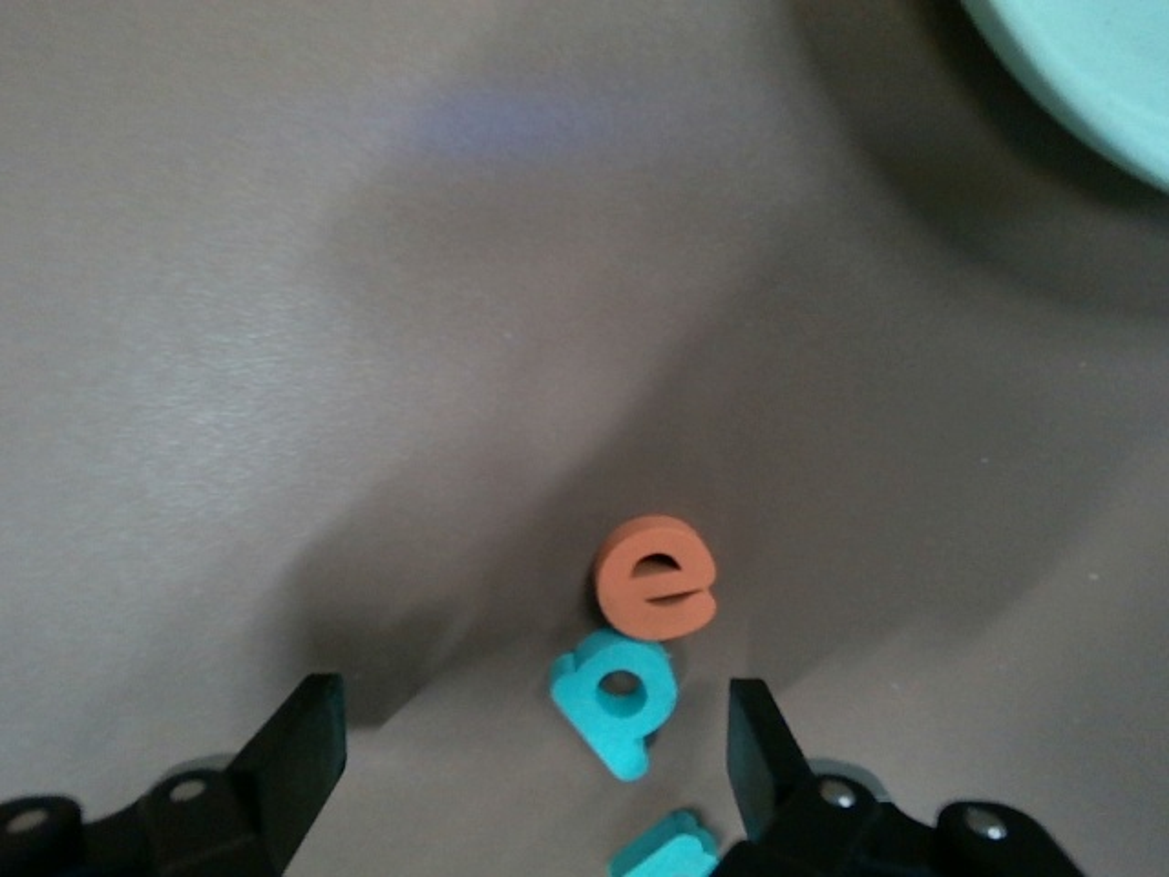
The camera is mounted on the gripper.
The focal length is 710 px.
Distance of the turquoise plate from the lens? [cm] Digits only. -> 13.1
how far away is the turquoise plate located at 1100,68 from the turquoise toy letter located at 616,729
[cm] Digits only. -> 16.2
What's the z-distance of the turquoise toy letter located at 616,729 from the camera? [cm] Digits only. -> 15.4
